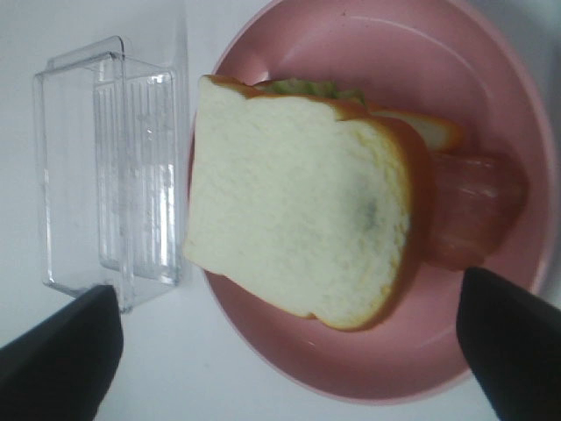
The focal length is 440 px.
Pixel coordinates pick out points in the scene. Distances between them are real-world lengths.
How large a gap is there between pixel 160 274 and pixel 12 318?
0.343 metres

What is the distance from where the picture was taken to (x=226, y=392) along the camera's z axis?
32.1 cm

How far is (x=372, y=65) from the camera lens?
0.723 feet

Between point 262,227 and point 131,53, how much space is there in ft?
0.759

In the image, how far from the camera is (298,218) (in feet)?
0.645

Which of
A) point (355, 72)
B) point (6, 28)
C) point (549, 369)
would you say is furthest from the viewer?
point (6, 28)

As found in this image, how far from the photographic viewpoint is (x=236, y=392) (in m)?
0.314

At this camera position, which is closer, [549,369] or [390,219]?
[549,369]

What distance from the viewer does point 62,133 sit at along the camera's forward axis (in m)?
0.439

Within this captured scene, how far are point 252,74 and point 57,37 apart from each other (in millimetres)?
287

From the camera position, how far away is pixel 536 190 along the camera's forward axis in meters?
0.167

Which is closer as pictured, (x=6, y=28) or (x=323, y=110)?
(x=323, y=110)

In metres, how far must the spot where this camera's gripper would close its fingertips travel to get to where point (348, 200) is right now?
0.072

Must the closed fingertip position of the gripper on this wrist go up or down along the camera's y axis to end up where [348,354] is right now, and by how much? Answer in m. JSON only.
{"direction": "down", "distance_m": 0.055}

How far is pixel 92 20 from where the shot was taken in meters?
0.397

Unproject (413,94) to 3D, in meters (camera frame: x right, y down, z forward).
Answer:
(0.063, -0.048, 0.209)

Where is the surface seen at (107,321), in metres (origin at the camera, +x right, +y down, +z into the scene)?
(-0.043, 0.032, 0.111)

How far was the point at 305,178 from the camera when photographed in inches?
7.55

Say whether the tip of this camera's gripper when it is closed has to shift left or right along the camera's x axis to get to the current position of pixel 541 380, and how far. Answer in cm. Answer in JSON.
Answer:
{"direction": "right", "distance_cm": 4.9}

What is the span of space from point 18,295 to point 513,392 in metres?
0.600

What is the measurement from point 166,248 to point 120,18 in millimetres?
195

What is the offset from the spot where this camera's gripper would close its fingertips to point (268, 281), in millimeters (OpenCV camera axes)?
(-6, 11, 91)

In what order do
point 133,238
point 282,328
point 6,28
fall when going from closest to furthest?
point 282,328 < point 133,238 < point 6,28

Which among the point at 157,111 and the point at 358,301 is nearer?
the point at 358,301

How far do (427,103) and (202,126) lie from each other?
11.2cm

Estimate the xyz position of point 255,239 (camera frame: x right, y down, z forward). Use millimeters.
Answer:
(-12, 22, 214)

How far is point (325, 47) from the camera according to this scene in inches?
9.27
